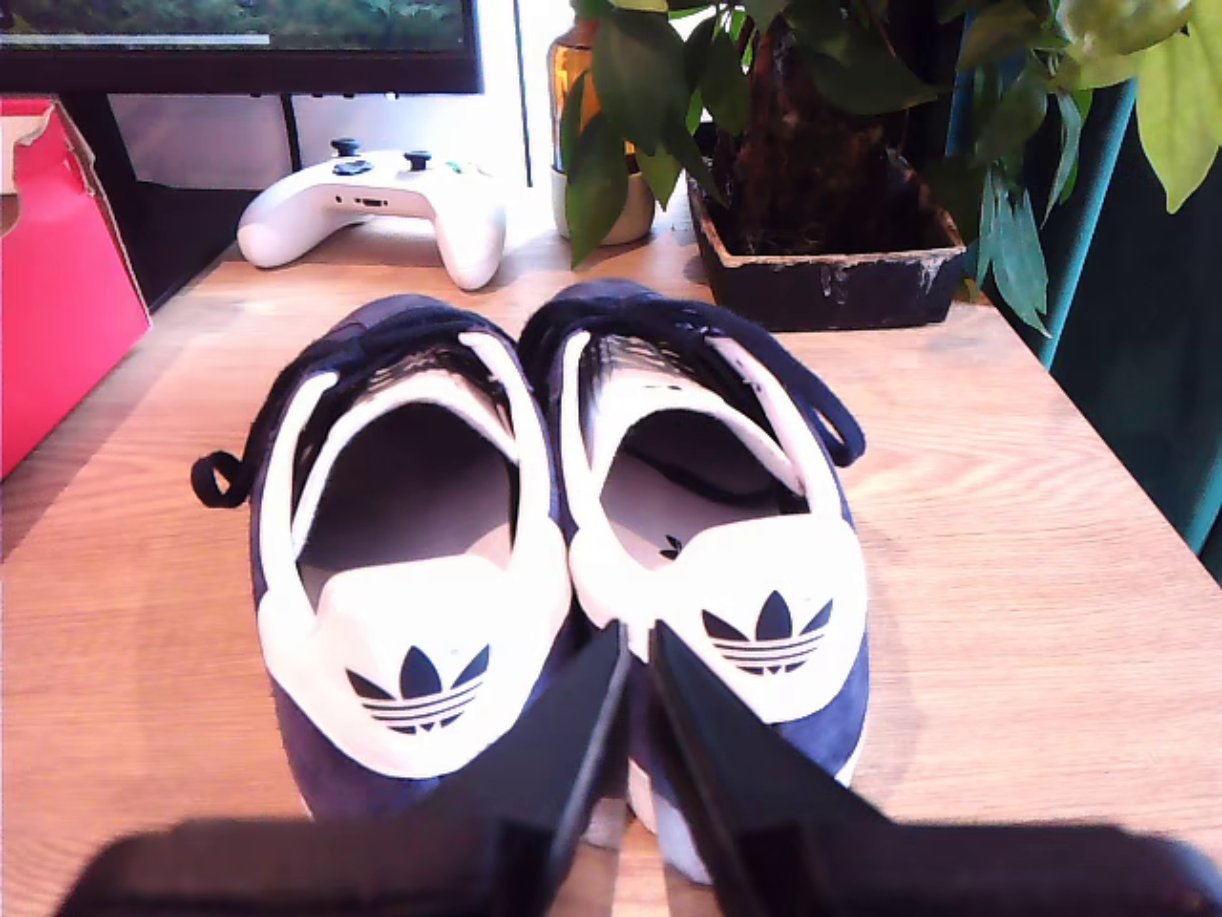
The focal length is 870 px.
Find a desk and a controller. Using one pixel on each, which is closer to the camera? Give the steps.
Desk: at (1032, 575), depth ≈ 31.0 cm
Controller: at (384, 201), depth ≈ 50.4 cm
Depths: 31.0 < 50.4
Answer: desk
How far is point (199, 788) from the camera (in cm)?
24.6
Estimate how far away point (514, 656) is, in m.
0.187
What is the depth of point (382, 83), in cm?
41.6
